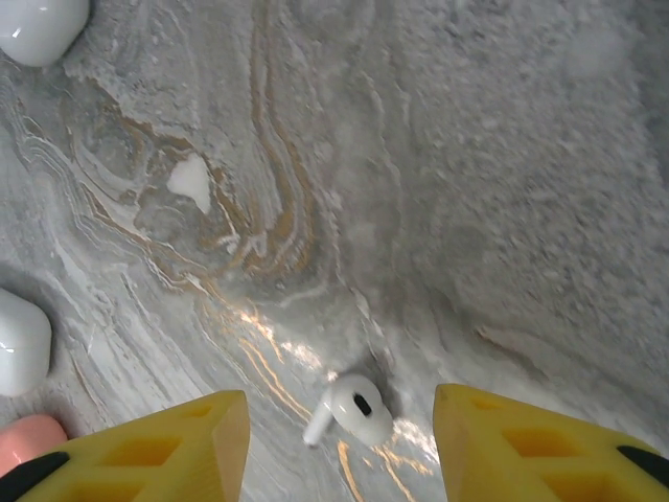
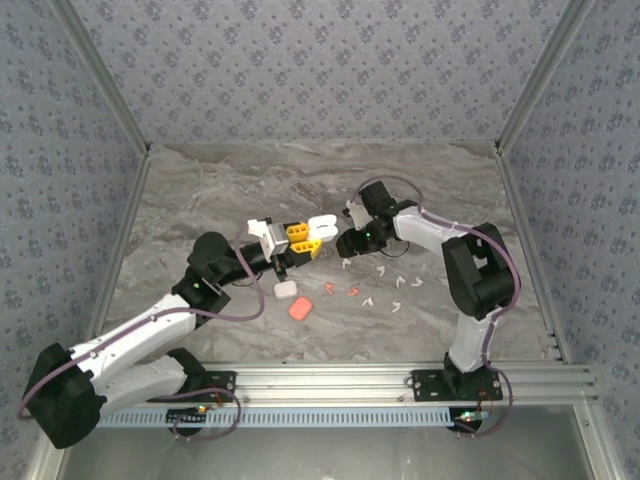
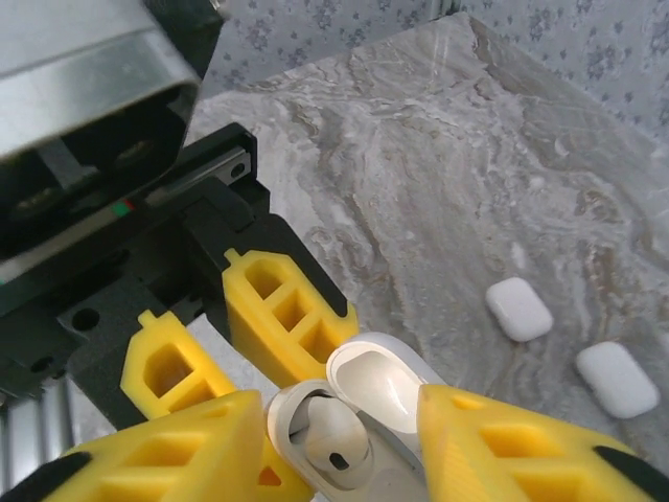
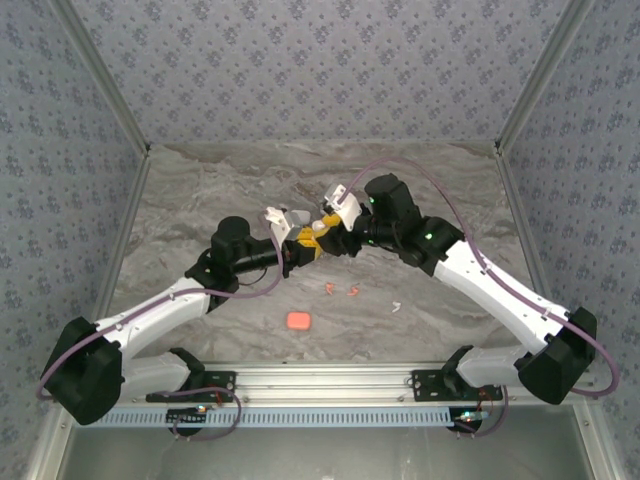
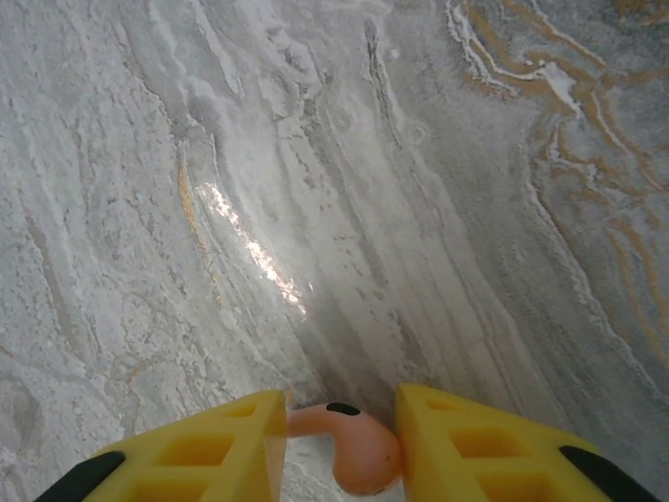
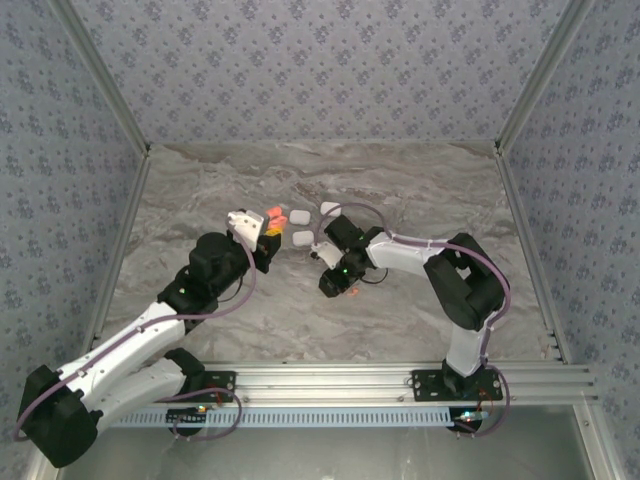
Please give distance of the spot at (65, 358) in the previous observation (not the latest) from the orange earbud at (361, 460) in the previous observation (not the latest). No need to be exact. Approximately 0.10 m.
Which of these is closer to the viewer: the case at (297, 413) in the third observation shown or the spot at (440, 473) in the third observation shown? The spot at (440, 473) in the third observation shown, I think.
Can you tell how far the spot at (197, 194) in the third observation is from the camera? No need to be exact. 0.12 m or so.
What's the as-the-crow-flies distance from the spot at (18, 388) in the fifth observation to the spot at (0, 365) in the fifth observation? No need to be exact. Roughly 0.01 m in a straight line.
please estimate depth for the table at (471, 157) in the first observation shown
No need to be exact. Roughly 0.11 m.
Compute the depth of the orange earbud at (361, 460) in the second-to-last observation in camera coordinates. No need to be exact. Around 0.08 m.
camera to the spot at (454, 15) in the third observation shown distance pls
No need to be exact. The camera is 0.69 m from the spot at (454, 15) in the third observation shown.
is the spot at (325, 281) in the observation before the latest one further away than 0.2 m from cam no
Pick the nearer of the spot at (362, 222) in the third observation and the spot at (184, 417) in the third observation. The closer one is the spot at (184, 417) in the third observation.
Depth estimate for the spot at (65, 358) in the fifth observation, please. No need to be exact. Somewhere near 0.13 m.
